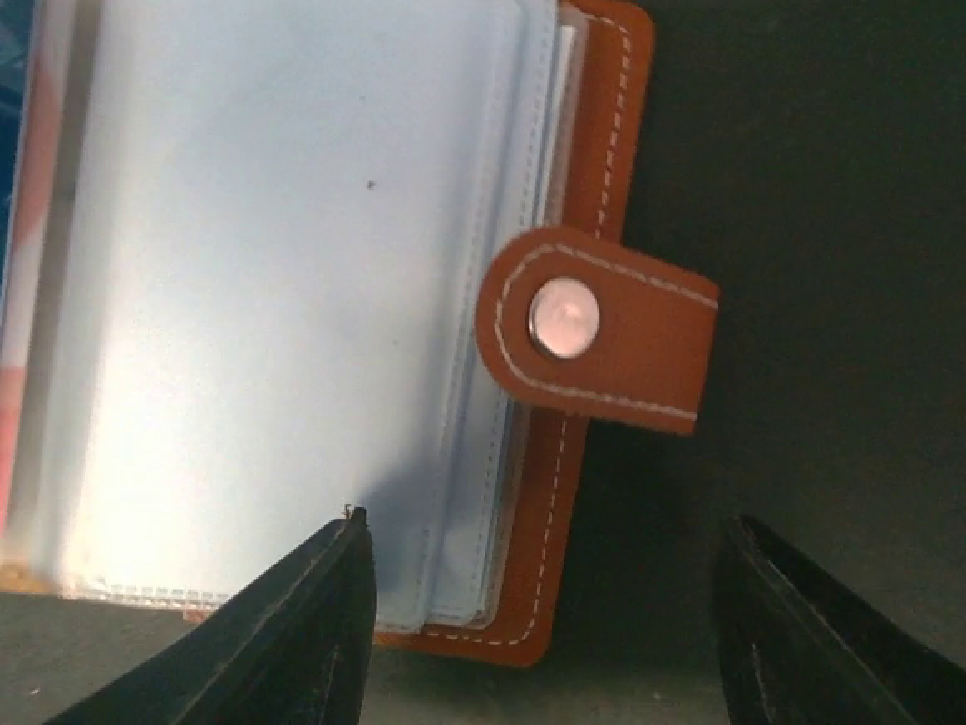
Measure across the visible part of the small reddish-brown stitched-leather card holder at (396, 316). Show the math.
Physical size ≈ 9.1 cm
Edge pixels: (72, 253), (709, 354)
Size in the image = sqrt((709 - 72)^2 + (354 - 253)^2) = 645 px
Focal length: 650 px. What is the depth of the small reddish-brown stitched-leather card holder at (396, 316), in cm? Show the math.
Depth = focal length * physical size / size in the image = 650 * 9.1 / 645 = 9.2 cm
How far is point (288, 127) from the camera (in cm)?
9.1
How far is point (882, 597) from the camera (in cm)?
10.6
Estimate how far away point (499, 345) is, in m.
0.076
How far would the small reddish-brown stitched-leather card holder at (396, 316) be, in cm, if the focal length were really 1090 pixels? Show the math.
Depth = focal length * physical size / size in the image = 1090 * 9.1 / 645 = 15.4 cm
